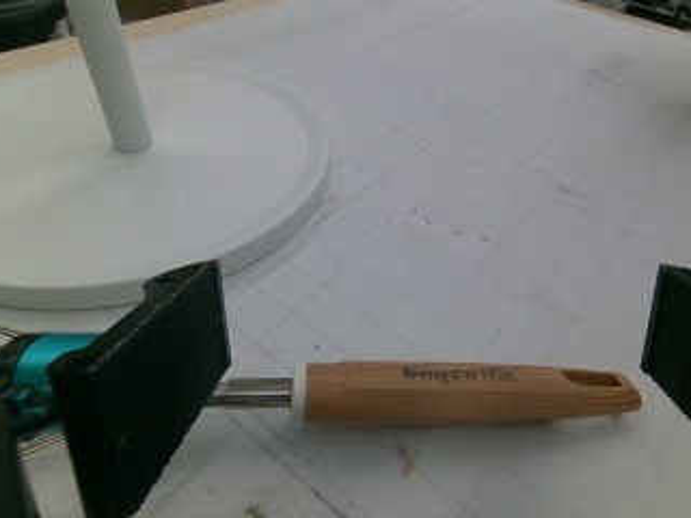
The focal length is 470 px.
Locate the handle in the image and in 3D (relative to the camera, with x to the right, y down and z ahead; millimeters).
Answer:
[465, 391], at (39, 43, 150)

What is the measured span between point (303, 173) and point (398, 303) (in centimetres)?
9.2

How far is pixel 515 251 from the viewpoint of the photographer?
22.8 centimetres

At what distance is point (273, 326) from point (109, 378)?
0.127 m

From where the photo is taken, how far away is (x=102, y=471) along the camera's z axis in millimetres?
65

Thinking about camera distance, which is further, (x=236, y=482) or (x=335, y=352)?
(x=335, y=352)

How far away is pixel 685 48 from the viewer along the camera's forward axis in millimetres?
464

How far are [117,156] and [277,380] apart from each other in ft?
0.549

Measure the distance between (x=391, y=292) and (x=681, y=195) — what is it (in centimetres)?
20.6

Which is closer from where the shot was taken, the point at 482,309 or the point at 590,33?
the point at 482,309

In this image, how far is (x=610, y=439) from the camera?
16.0cm

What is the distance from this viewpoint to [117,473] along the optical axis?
66 mm

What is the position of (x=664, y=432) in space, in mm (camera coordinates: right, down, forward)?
(117, 64, 162)

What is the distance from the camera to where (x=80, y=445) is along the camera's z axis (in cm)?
6.4

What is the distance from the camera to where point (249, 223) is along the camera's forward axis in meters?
0.220

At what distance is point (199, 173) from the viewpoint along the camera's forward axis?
9.74 inches

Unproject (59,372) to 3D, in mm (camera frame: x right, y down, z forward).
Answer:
(-35, 14, 61)

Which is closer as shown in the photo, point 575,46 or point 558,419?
point 558,419
